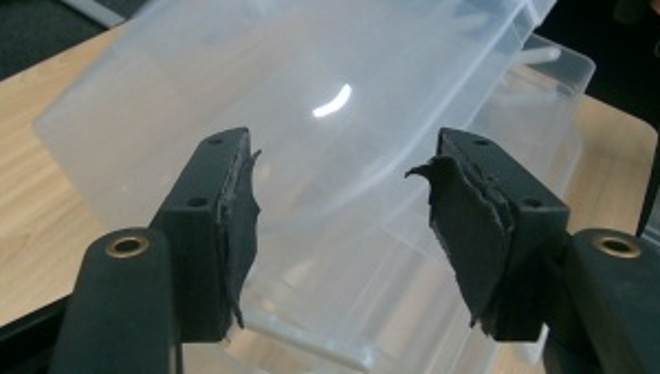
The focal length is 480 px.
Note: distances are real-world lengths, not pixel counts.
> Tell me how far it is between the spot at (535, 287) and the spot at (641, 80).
Best guess: 66cm.
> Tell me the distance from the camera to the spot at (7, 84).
The spot at (7, 84) sits about 47cm away.
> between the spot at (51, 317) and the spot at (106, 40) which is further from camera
That would be the spot at (106, 40).
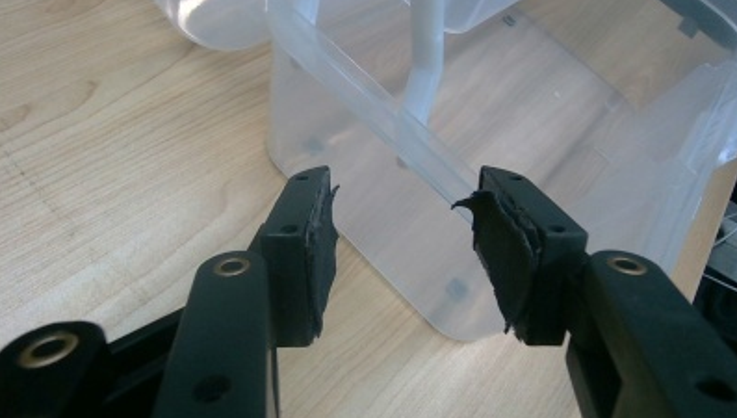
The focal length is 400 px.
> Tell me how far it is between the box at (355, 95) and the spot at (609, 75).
Best guess: 34cm.
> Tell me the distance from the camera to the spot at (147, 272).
The spot at (147, 272) sits about 19cm away.
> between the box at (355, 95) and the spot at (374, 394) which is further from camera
That would be the spot at (374, 394).
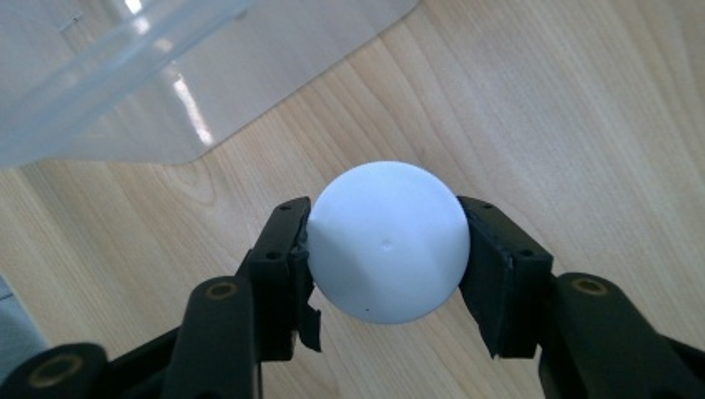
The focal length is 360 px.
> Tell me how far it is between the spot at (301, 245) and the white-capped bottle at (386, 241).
Best guess: 2cm.
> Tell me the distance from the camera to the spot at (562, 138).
The spot at (562, 138) sits about 17cm away.
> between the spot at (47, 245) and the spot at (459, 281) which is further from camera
That would be the spot at (47, 245).
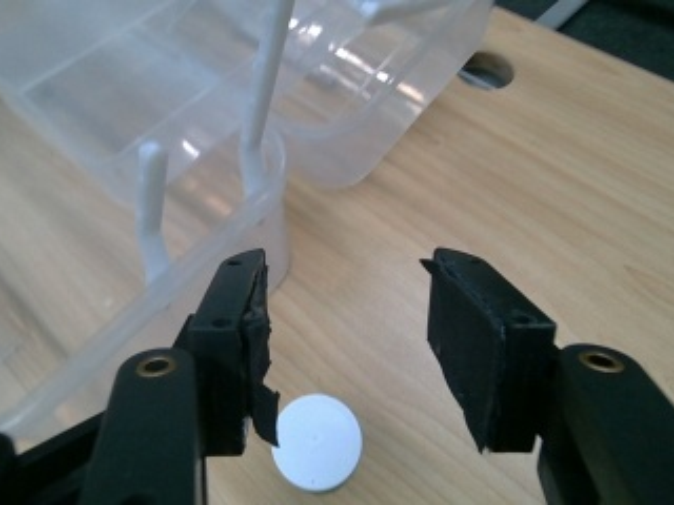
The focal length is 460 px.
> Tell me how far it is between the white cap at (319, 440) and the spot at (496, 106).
Best guess: 30cm.
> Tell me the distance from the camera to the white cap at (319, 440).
The white cap at (319, 440) sits about 19cm away.
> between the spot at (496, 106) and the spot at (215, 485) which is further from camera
That would be the spot at (496, 106).
